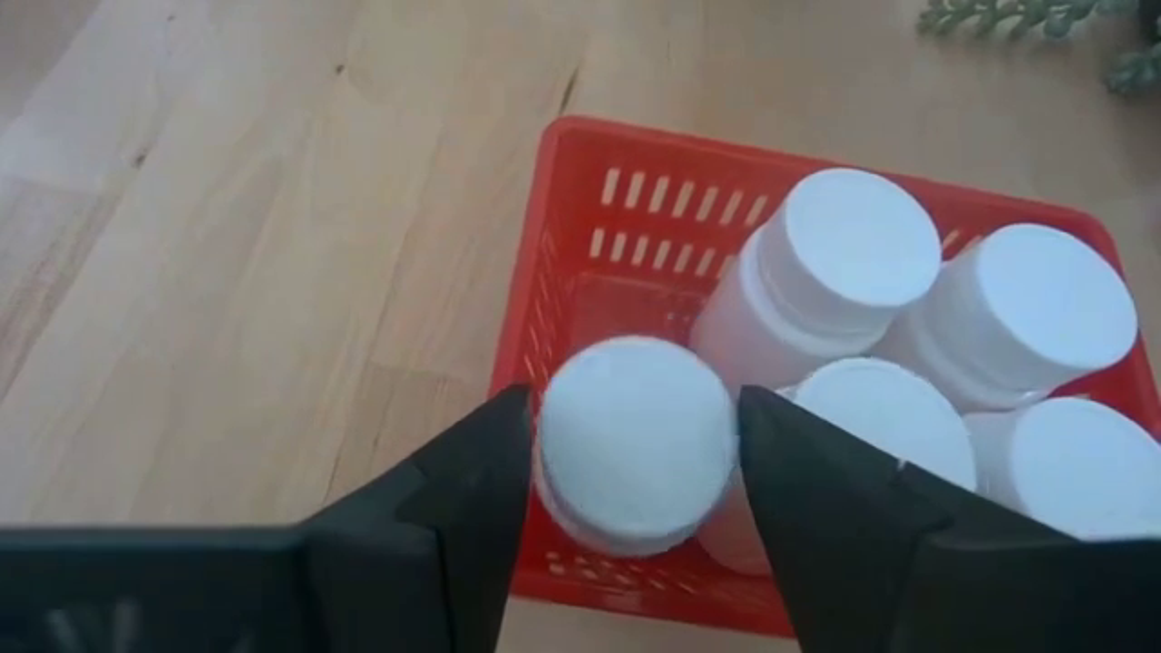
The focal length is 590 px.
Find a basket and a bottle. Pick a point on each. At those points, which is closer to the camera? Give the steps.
Basket: at (650, 202), depth ≈ 16.9 cm
Bottle: at (837, 263), depth ≈ 12.9 cm
Depths: 12.9 < 16.9
Closer: bottle
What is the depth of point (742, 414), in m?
0.104
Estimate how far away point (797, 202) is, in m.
0.134
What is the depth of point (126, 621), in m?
0.035
